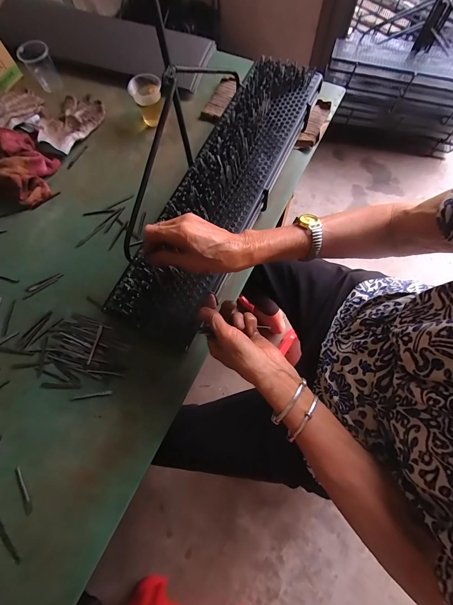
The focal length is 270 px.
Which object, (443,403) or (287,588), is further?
(287,588)

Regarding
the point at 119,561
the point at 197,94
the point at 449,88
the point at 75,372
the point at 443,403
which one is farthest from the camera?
the point at 449,88

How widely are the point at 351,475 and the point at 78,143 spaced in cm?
77.9

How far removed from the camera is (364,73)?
1.060m

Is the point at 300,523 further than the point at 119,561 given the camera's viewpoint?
Yes

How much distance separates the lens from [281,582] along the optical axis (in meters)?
0.825

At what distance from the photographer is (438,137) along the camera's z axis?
1.221 metres

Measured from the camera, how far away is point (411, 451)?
0.862 feet

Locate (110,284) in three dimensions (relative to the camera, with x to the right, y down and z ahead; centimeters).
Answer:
(-21.6, -3.4, 50.8)

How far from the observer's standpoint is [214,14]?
3.397ft

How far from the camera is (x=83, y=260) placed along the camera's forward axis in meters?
0.528

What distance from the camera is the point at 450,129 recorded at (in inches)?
45.93

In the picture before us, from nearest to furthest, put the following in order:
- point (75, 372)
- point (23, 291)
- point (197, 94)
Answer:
point (75, 372) → point (23, 291) → point (197, 94)

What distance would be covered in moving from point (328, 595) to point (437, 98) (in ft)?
5.916

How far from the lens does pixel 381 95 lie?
3.685 ft

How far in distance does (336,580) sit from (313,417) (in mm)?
988

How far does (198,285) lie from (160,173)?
11.87 inches

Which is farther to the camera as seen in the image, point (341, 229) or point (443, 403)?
point (341, 229)

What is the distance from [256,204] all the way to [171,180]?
0.748 feet

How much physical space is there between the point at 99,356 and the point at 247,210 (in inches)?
13.85

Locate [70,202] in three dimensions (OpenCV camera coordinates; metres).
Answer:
(-0.321, -0.207, 0.563)

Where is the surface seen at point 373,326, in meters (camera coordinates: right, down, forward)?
(0.217, 0.035, 0.401)

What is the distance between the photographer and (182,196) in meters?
0.459
